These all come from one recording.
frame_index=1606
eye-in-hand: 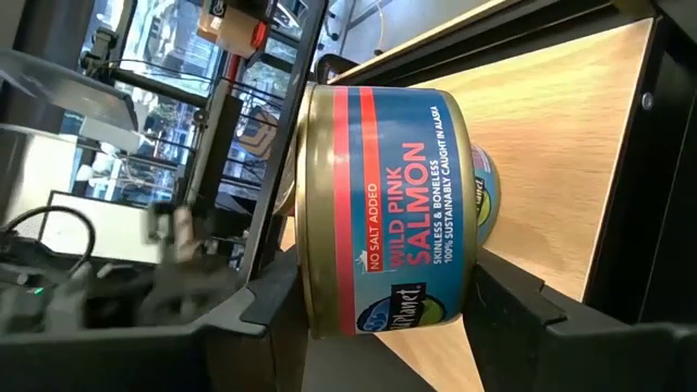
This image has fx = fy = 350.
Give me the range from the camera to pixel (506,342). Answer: Approximately 7.3 centimeters.
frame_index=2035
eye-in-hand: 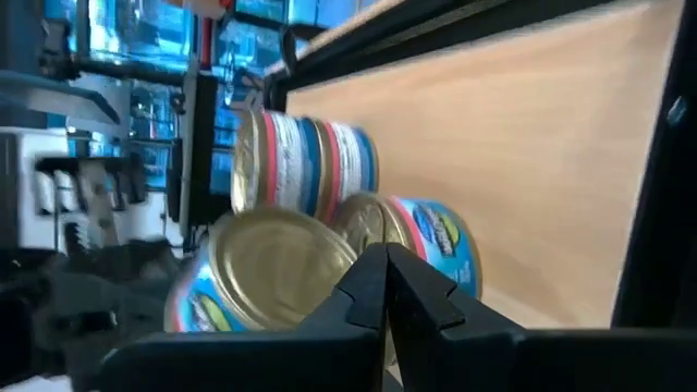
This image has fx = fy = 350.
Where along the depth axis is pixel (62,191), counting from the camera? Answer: Approximately 19.9 centimeters.
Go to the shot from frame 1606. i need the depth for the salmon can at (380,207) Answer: Approximately 8.2 centimeters.
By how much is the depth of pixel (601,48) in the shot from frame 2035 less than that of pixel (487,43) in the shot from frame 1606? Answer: 16.1 centimeters.
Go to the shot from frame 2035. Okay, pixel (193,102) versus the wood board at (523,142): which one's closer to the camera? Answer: The wood board at (523,142).
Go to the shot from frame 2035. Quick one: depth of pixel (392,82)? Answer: Approximately 24.0 centimeters.
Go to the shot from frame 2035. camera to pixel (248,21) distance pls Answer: Approximately 224.8 centimeters.
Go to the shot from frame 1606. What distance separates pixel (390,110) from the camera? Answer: Approximately 9.1 centimeters.
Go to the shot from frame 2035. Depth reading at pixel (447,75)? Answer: Approximately 19.4 centimeters.
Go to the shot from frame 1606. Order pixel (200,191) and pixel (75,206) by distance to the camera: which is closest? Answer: Pixel (200,191).
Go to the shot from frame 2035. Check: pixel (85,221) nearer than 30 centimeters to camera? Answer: Yes.
